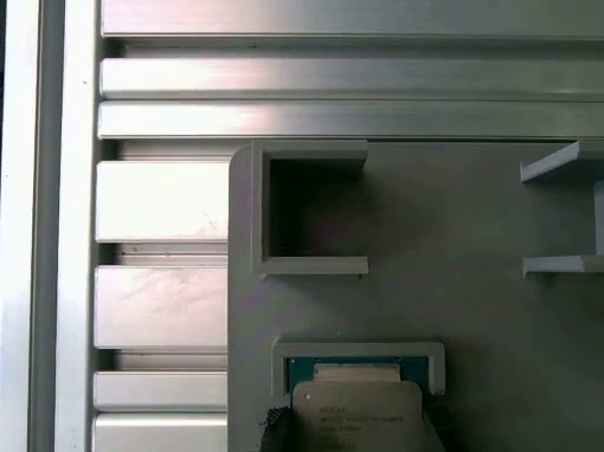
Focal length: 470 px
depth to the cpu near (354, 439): 14.7 cm
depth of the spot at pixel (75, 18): 18.9 cm
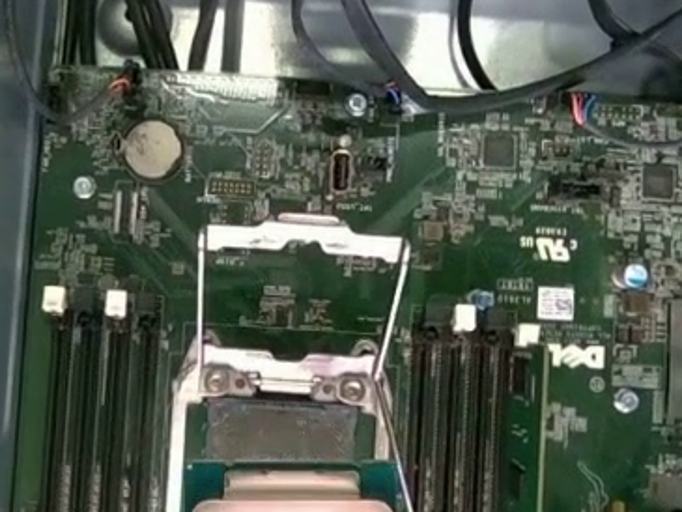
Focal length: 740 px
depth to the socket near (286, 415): 25.2 cm
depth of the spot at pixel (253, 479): 15.5 cm
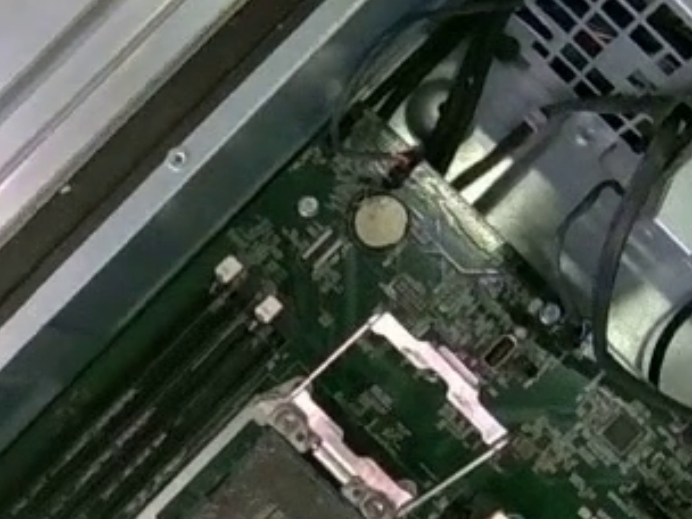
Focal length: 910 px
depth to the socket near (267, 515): 33.0 cm
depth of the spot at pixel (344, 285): 34.9 cm
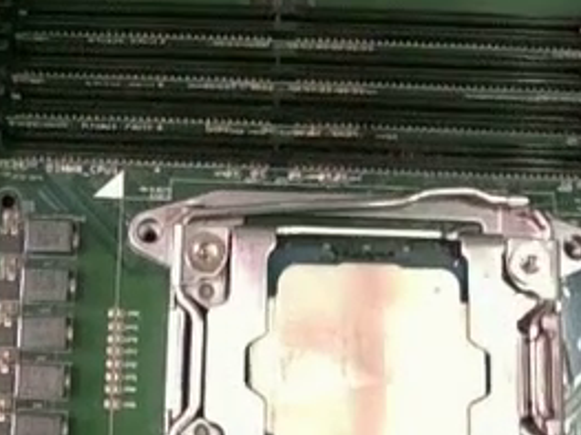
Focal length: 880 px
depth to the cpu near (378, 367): 18.5 cm
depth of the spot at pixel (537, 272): 19.5 cm
